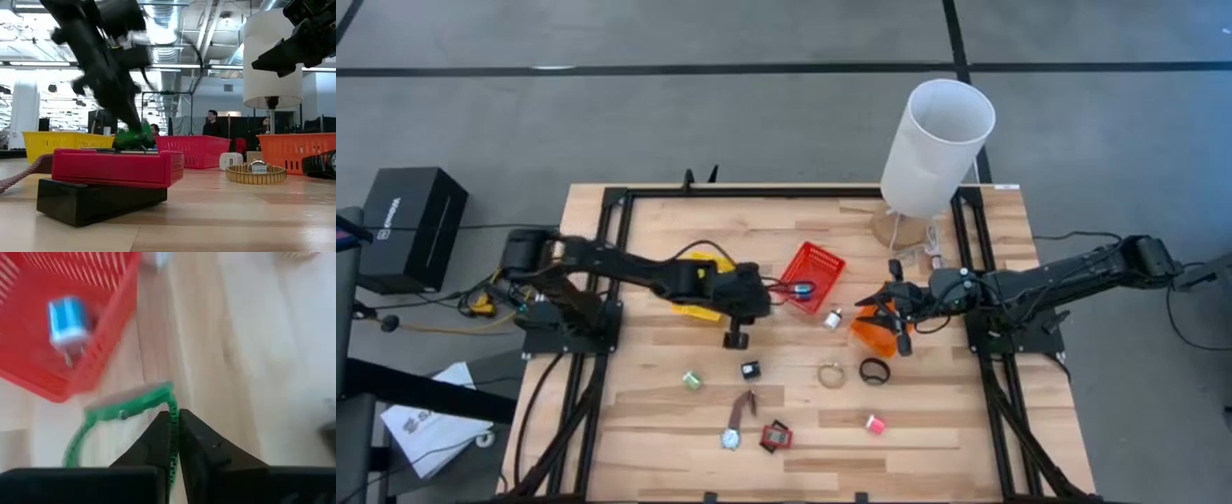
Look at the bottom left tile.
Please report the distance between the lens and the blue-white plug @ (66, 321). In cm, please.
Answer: 16.7 centimeters.
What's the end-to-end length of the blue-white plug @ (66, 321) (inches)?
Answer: 2.1 inches.
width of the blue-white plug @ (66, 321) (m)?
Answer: 0.029 meters.
